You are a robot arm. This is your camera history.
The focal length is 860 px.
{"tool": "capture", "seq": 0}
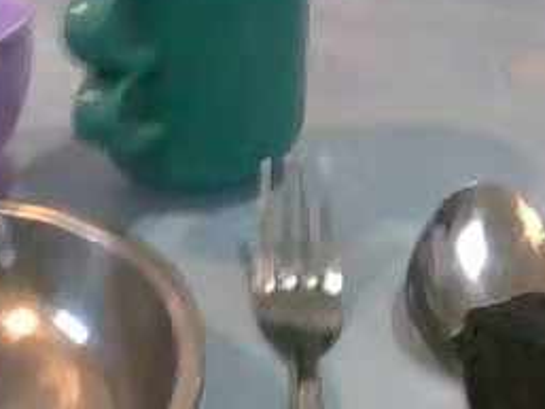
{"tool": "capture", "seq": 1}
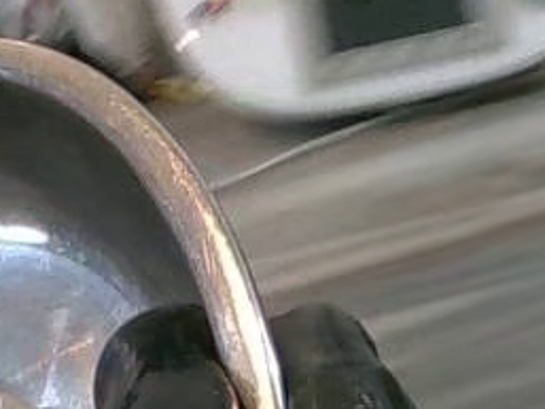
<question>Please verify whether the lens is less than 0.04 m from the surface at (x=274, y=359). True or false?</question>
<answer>False</answer>
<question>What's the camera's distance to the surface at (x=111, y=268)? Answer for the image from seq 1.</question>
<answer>Around 0.142 m.</answer>
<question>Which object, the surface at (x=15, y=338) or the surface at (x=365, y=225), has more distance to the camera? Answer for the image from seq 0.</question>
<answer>The surface at (x=365, y=225) is the farther one.</answer>
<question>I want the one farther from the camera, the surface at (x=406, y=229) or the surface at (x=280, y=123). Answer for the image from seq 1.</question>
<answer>Looks like the surface at (x=280, y=123).</answer>
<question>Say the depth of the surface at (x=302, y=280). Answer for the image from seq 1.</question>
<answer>0.348 m or so.</answer>
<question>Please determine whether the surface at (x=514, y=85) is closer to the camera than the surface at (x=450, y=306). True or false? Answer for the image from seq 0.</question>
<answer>False</answer>
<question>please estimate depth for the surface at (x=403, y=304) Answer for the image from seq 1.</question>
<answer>Looks like 0.315 m.</answer>
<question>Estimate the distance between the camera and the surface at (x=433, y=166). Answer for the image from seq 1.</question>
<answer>Maybe 0.439 m.</answer>
